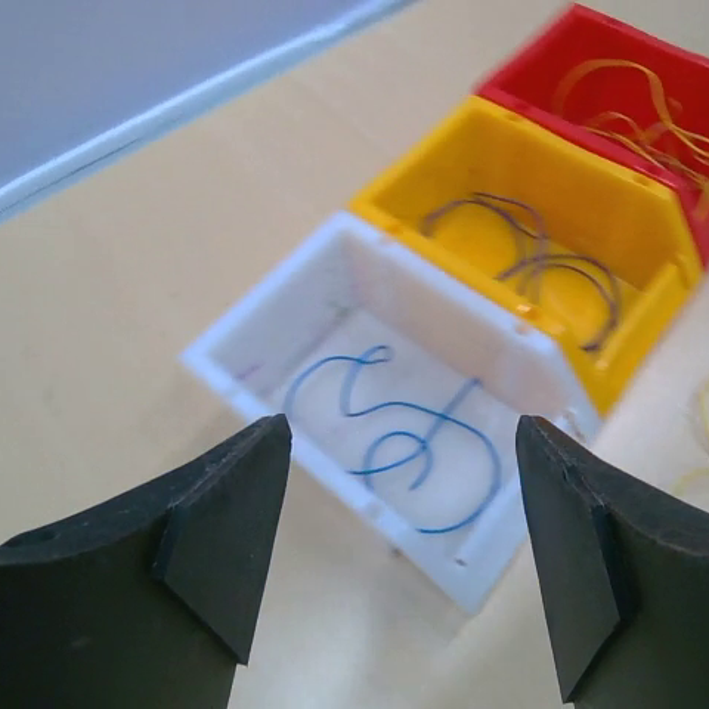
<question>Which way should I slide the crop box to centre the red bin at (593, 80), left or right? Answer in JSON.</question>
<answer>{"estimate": "right"}</answer>
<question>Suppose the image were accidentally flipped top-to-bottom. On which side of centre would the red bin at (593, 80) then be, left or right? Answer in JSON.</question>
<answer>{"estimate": "right"}</answer>
